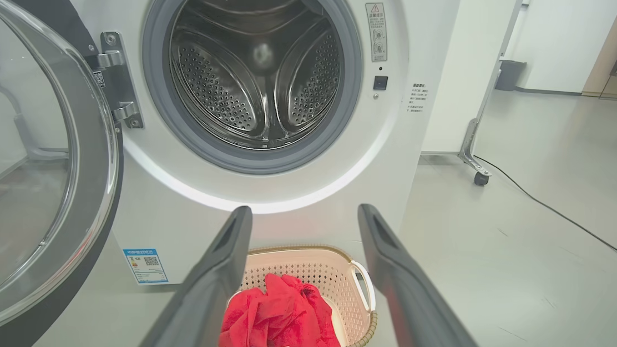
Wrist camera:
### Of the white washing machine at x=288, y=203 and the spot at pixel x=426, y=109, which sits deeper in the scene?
The white washing machine at x=288, y=203.

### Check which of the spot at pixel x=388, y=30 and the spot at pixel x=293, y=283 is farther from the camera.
The spot at pixel x=293, y=283.

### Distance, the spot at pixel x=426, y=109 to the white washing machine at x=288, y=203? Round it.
Roughly 30 cm.

